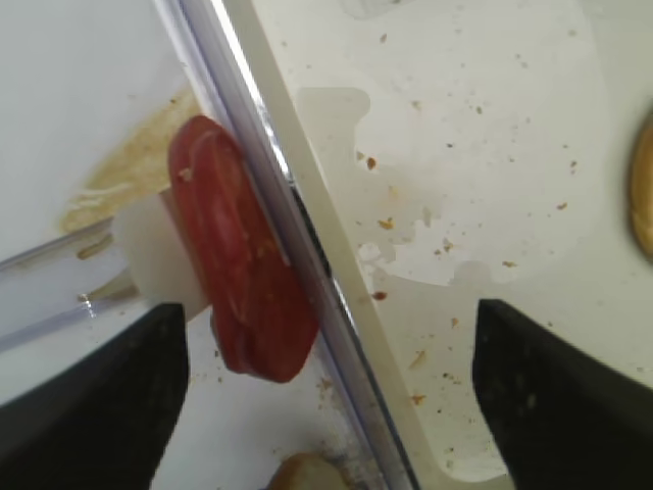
As seen in the photo, from the gripper the small white block @ (x=156, y=254) is off to the left.
In the camera's frame, moving the small white block @ (x=156, y=254) to where the tomato slices @ (x=243, y=267) is takes 25 millimetres to the right, 4 millimetres down and 0 millimetres forward.
